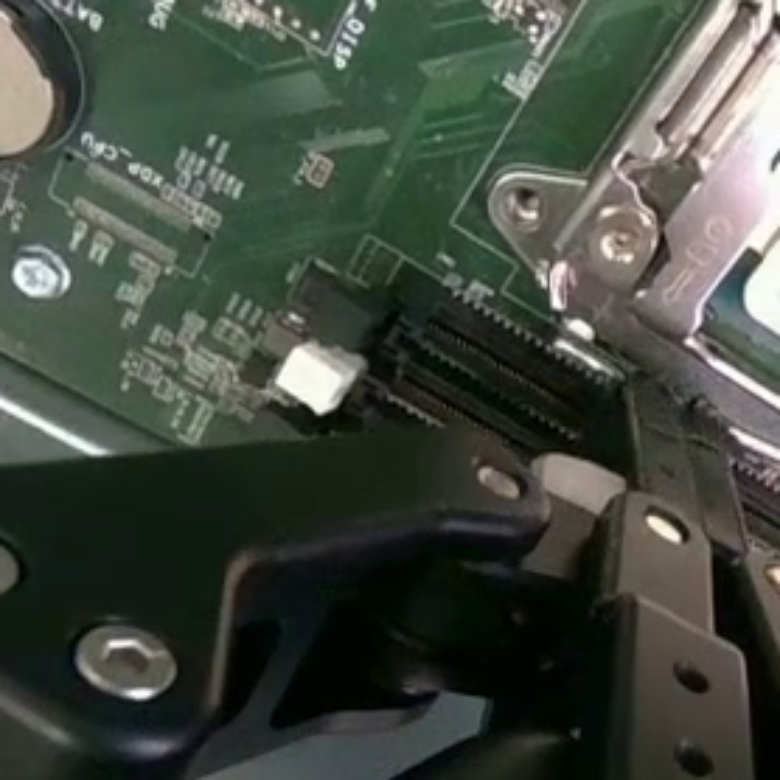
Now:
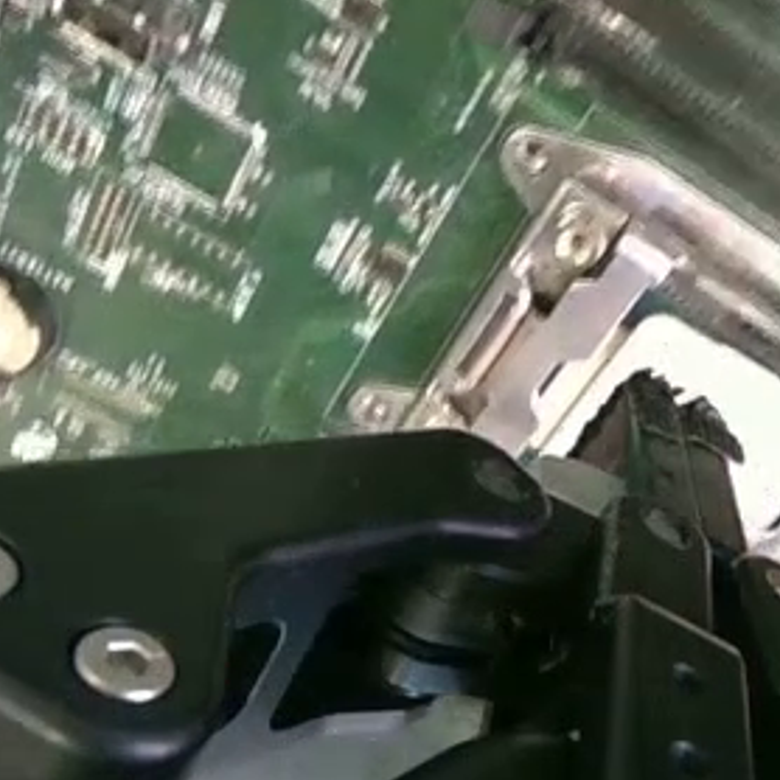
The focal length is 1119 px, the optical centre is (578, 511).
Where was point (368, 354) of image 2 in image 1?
[521, 124]
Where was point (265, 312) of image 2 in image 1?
[378, 59]
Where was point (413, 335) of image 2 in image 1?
[588, 89]
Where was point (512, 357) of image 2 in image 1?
[740, 105]
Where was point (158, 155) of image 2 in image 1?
out of view
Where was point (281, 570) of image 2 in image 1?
on the gripper
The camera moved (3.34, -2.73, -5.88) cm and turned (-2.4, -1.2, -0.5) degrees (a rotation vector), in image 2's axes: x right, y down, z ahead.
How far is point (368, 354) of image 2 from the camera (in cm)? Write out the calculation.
Same point in image 1: (521, 124)
Lens distortion: small
With the camera's turn undone = (521, 124) rotated by (2.4, 1.2, 0.5) degrees = (547, 71)
Parallax in y = 71 - 354 = -283 px
Pixels from centre = 71 - 511 = -440 px
Depth = (focal length × move down - pixels from centre × move ahead) / parallax = (1119 × (-2.73) - (-440) × (-5.88)) / (-283) = (-3054.87 - 2587.2) / (-283) = -5642.07 / (-283) = 19.9 cm
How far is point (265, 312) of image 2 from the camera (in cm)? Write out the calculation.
Same point in image 1: (378, 59)
Lens distortion: small
With the camera's turn undone = (378, 59) rotated by (2.4, 1.2, 0.5) degrees = (403, 4)
Parallax in y = 4 - 312 = -308 px
Pixels from centre = 4 - 511 = -507 px
Depth = (focal length × move down - pixels from centre × move ahead) / parallax = (1119 × (-2.73) - (-507) × (-5.88)) / (-308) = (-3054.87 - 2981.16) / (-308) = -6036.03 / (-308) = 19.6 cm
